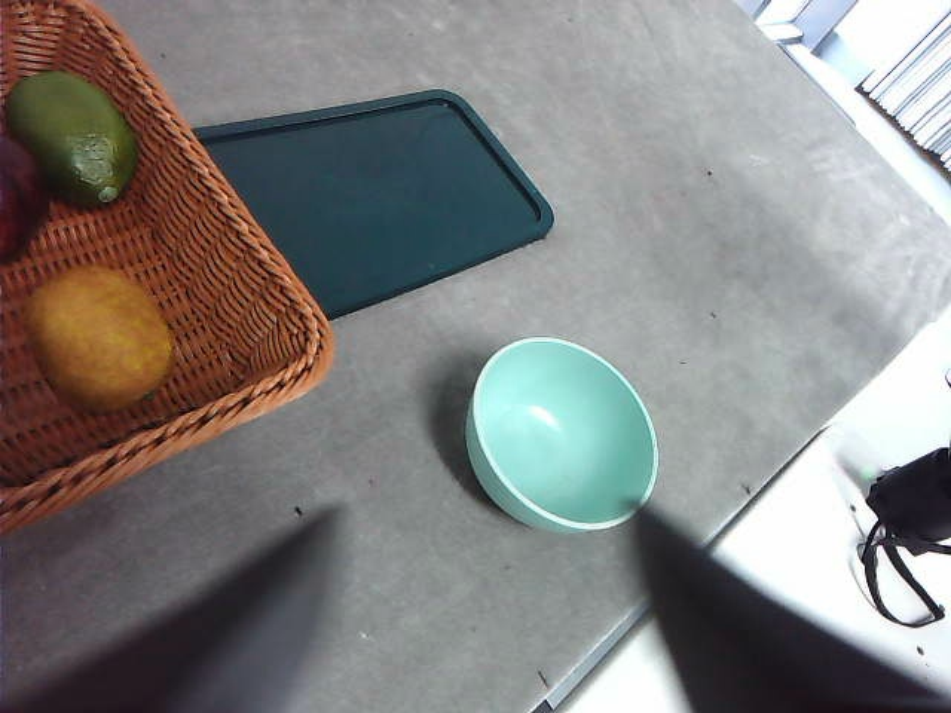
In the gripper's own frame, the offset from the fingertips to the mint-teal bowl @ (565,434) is 2.0 inches to the right, 5.2 inches down and 11.6 inches forward.
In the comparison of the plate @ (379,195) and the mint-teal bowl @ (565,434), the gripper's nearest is the mint-teal bowl.
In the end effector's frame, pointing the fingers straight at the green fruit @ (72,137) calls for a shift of 8.5 inches to the left and 2.2 inches up.
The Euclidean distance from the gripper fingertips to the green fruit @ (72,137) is 13.5 inches.
